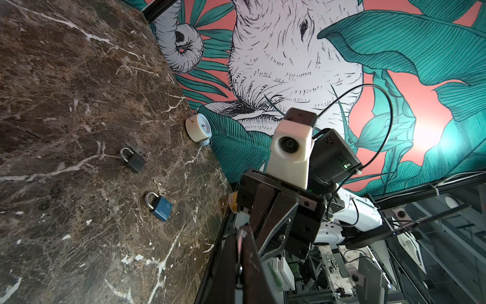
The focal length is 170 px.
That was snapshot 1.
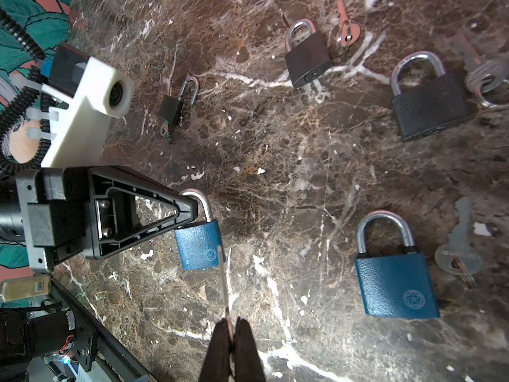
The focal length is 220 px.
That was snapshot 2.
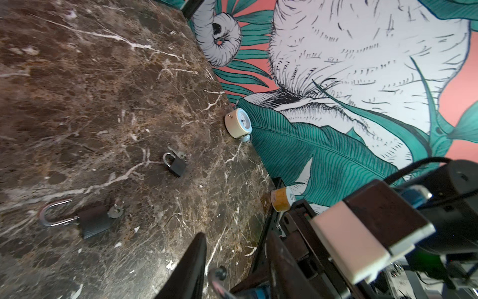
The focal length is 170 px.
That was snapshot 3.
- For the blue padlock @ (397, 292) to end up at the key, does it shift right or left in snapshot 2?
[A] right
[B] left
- A
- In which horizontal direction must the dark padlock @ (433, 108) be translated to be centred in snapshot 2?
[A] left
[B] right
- A
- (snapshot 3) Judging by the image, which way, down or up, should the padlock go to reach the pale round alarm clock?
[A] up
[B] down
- A
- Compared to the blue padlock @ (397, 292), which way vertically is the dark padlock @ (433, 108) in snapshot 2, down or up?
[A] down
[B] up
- B
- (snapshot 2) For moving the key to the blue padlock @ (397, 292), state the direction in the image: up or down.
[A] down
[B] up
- A
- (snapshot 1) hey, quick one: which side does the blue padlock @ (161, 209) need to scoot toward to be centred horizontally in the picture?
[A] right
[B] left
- A
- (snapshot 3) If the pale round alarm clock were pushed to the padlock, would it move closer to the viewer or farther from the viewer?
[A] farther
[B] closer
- B
